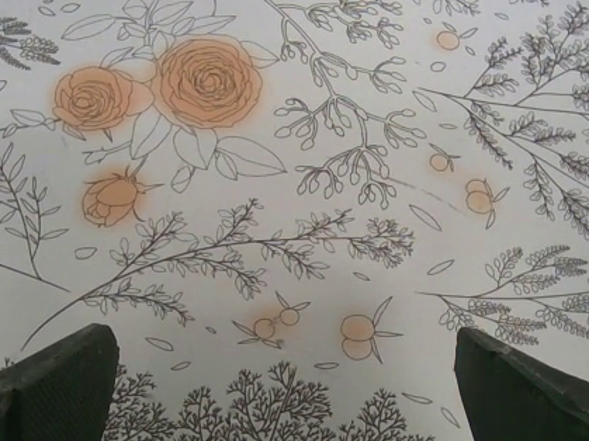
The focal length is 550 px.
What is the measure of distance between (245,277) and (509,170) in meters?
0.107

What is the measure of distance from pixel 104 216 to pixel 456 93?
0.139m

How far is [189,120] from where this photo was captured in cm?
20.0

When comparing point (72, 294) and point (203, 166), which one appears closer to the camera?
point (72, 294)

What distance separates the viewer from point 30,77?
198mm

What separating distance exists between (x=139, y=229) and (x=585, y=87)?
183mm

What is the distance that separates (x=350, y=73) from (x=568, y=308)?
0.382 ft

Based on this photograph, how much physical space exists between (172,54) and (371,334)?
126 millimetres

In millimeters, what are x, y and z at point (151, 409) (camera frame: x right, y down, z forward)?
(-44, 58, 162)

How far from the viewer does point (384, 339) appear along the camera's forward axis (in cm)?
17.9

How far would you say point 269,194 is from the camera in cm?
19.3

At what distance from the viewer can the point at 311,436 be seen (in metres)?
0.165

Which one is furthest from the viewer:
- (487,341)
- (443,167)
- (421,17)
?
(421,17)

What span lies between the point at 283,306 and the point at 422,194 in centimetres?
6.6

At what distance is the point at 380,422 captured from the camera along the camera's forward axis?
16.9 cm

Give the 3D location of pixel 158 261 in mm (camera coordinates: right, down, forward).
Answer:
(-45, 14, 179)

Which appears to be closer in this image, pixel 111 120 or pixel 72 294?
pixel 72 294

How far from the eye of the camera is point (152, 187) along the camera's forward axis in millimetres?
189

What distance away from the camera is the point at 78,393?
0.117m

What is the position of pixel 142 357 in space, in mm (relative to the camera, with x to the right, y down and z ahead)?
(-47, 43, 167)

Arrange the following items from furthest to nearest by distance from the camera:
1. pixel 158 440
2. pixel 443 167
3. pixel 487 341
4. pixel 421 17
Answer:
1. pixel 421 17
2. pixel 443 167
3. pixel 158 440
4. pixel 487 341

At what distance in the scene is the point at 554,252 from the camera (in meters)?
0.199
